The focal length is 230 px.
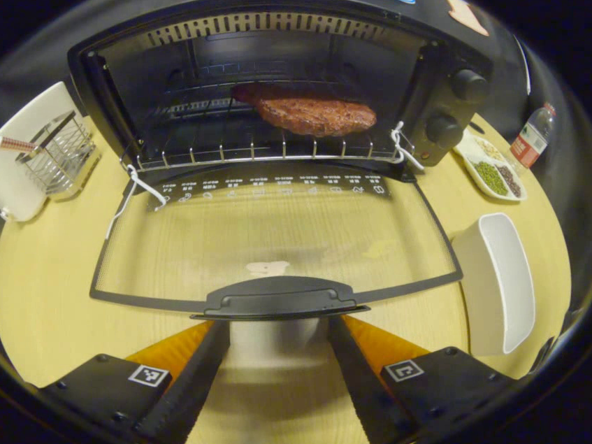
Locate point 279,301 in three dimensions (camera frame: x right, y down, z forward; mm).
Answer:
(-9, 54, 127)

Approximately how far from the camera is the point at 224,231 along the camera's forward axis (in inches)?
7.51

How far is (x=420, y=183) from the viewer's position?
241 millimetres

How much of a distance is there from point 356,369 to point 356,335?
0.029 meters

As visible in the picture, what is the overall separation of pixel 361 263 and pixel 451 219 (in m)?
0.141

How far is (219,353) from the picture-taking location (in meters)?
0.113

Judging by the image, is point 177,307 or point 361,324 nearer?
point 361,324

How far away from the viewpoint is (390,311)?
0.165 metres

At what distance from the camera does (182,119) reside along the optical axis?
0.725 feet

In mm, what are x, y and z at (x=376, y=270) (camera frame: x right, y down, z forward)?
(70, 48, 181)

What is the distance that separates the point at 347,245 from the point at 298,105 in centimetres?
14.0

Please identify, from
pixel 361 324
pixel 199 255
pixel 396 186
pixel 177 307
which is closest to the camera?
pixel 361 324

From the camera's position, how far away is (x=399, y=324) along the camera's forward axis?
0.159m

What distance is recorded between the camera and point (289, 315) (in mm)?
123

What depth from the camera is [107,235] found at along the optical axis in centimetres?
17.3

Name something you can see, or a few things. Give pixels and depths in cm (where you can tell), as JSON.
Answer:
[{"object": "water bottle", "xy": [530, 143]}, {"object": "wooden desk", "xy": [40, 290]}, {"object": "wire basket", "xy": [61, 149]}, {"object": "white toaster", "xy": [2, 168]}, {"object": "wire rack", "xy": [215, 147]}, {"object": "brown meat patty", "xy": [313, 115], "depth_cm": 15.4}]

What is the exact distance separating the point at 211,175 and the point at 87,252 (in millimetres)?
176

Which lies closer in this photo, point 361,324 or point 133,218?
point 361,324
